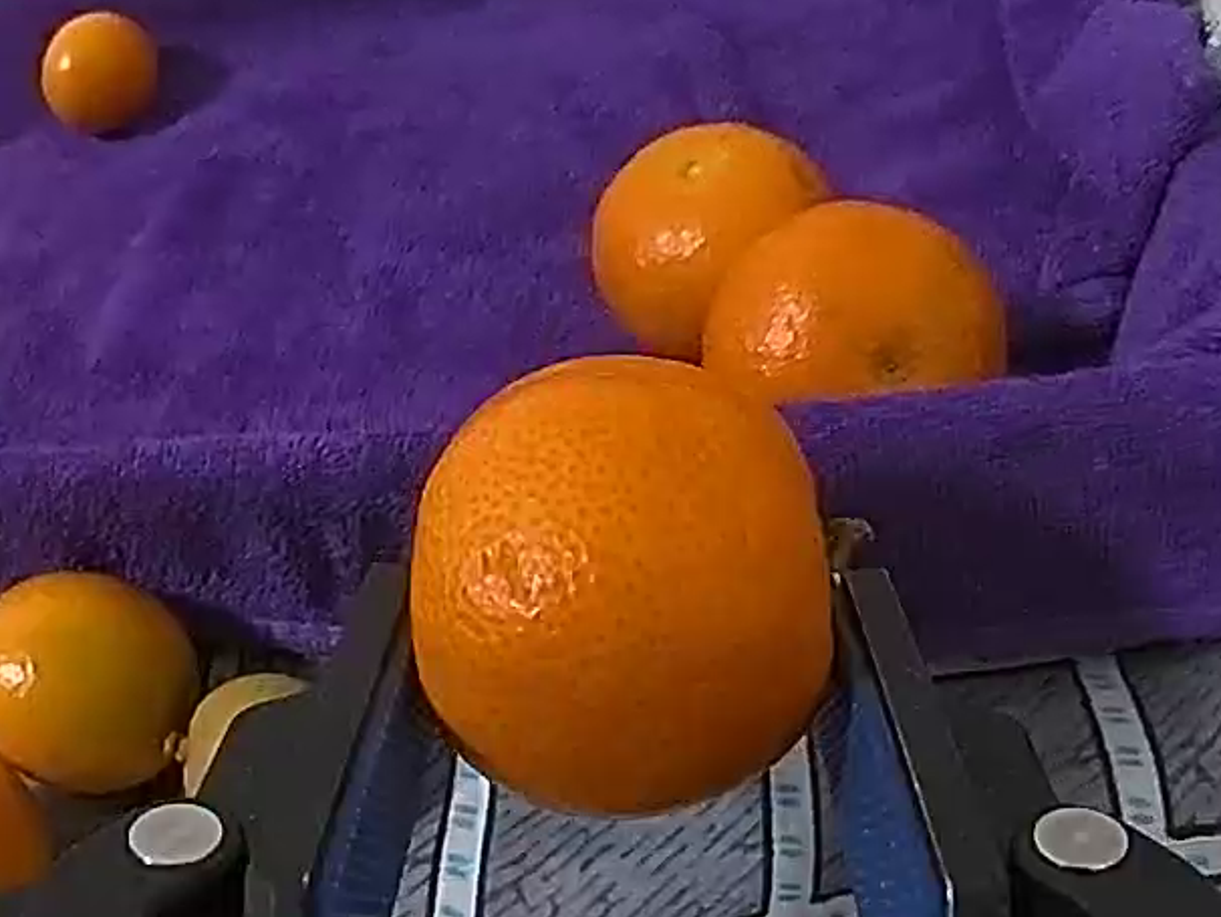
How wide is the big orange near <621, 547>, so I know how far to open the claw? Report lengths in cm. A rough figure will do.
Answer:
approximately 4 centimeters
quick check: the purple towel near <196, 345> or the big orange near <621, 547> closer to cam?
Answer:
the big orange
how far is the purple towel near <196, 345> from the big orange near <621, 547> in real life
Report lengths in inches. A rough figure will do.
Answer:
approximately 6 inches
